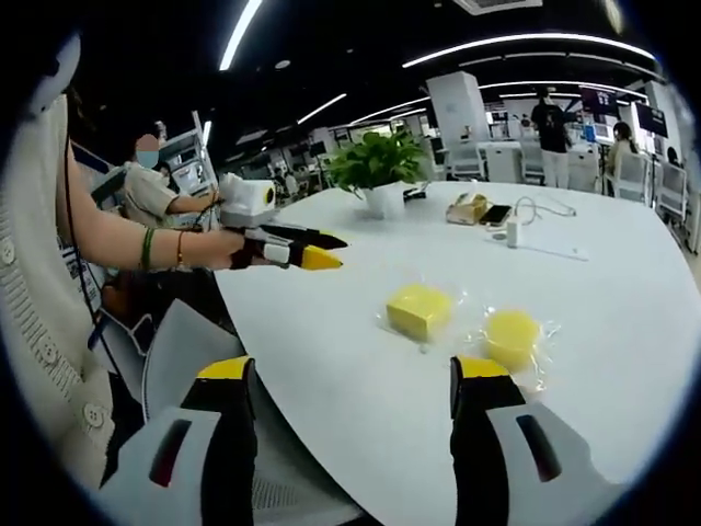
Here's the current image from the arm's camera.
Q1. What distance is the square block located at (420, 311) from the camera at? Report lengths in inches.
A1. About 13.0 in.

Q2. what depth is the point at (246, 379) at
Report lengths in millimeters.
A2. About 84 mm.

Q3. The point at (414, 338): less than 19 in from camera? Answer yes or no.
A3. Yes.

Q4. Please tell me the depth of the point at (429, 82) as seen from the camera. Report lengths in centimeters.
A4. About 402.4 cm.

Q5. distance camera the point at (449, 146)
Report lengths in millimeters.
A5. About 3102 mm.

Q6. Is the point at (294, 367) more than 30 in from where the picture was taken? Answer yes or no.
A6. No.

